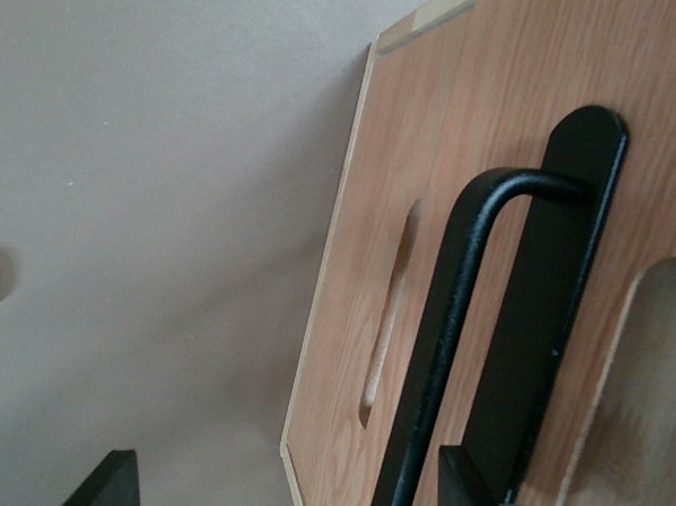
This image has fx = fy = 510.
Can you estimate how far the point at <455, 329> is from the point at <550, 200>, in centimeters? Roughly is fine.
5 cm

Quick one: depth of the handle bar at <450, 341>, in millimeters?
146 mm

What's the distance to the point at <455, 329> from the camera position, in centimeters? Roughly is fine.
15 cm

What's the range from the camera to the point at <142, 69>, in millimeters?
340 mm

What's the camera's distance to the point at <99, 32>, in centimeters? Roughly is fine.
33 cm

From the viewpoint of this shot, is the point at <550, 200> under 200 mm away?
Yes

